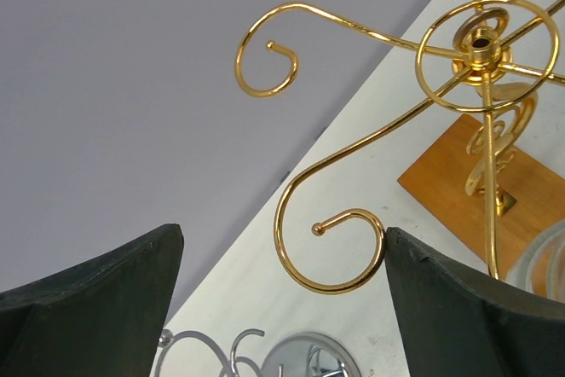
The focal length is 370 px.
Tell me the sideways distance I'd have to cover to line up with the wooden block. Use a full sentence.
Centering the tool tip on the wooden block calls for a sideways translation of 27.6cm right.
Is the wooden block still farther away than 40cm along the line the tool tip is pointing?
no
